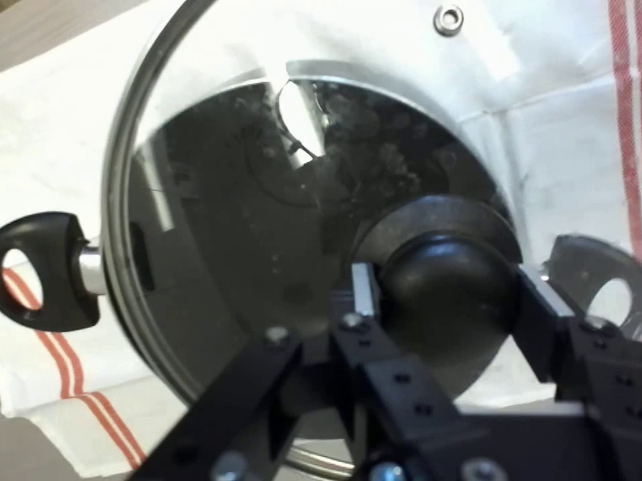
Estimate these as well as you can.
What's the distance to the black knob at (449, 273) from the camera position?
The estimated depth of the black knob at (449, 273) from the camera is 6 in.
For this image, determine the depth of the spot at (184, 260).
The spot at (184, 260) sits 8 in from the camera.
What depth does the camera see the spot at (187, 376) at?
From the look of it, the spot at (187, 376) is 9 in from the camera.
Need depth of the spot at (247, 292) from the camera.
The camera depth at the spot at (247, 292) is 8 in.
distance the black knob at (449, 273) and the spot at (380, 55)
Measured point to point, the black knob at (449, 273) and the spot at (380, 55) are 9 in apart.
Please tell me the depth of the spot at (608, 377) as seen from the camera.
The distance between the lens and the spot at (608, 377) is 4 in.
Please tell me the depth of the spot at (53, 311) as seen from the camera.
The range from the camera to the spot at (53, 311) is 13 in.
